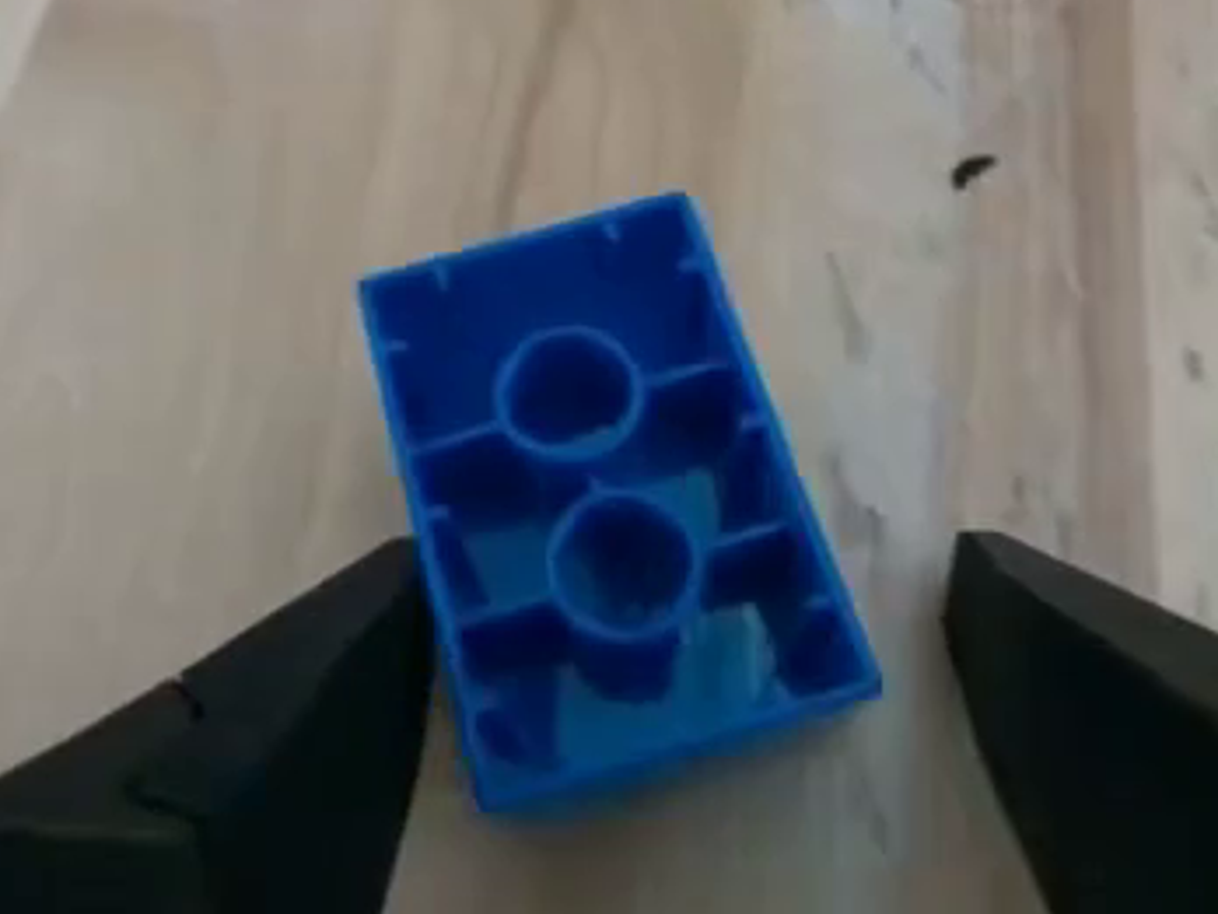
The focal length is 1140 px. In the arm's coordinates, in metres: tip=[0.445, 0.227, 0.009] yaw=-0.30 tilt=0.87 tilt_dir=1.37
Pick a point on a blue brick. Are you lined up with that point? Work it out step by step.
Blue brick: at (610, 499)
Spot straight below the gripper: (691, 575)
Offset right in the picture ≈ -0.006 m
Offset up in the picture ≈ 0.000 m
Picture right, in the arm's axes = (cos(yaw), sin(yaw)) = (cos(-0.30), sin(-0.30)) = (0.955, -0.296)
Picture up, in the arm's axes = (-sin(yaw), cos(yaw)) = (0.296, 0.955)
Move = offset right * picture right + offset up * picture up = -0.006 * (0.955, -0.296) + 0.000 * (0.296, 0.955) = (-0.006, 0.002) m
New position = tip + move = (0.445, 0.227) + (-0.006, 0.002) = (0.439, 0.229) m
Distance to move = sqrt((-0.006)^2 + 0.002^2) = 0.006 m
Lined up (within 0.02 m)? 0.006 < 0.02, so yes
